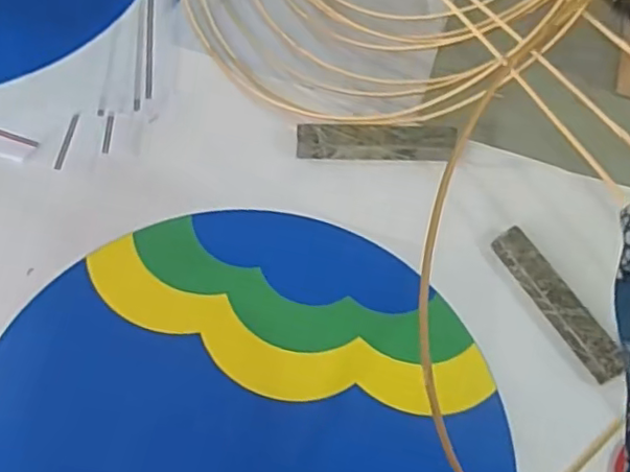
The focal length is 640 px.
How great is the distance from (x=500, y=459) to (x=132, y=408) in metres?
0.350

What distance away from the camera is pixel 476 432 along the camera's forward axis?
609 millimetres

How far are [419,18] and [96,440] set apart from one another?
605mm

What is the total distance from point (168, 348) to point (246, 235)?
141 millimetres

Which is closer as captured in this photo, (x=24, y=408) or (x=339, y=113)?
(x=24, y=408)

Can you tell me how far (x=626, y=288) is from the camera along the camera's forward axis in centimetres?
32.7

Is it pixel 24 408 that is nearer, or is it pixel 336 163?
pixel 24 408

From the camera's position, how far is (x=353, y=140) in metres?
0.703

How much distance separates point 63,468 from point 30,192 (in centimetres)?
27.2

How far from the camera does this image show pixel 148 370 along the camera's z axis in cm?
61.9

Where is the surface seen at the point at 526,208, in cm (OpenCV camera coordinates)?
(23.1, -3.0, 69.3)

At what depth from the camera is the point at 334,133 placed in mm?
702

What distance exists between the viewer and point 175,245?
2.173 ft

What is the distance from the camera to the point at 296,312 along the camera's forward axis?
0.645 m

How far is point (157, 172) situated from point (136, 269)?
11.2cm

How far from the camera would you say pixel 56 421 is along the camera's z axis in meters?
0.595

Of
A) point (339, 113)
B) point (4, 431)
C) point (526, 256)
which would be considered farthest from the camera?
point (339, 113)

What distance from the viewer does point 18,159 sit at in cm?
68.7

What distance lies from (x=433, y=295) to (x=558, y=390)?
155 mm

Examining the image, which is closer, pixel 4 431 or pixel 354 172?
pixel 4 431

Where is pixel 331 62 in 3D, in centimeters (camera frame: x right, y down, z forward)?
(2.1, -21.1, 78.1)

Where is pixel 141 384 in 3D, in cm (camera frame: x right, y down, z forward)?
(-16.3, 14.0, 61.6)

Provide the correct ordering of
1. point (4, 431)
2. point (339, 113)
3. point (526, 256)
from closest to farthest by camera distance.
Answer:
point (4, 431) < point (526, 256) < point (339, 113)
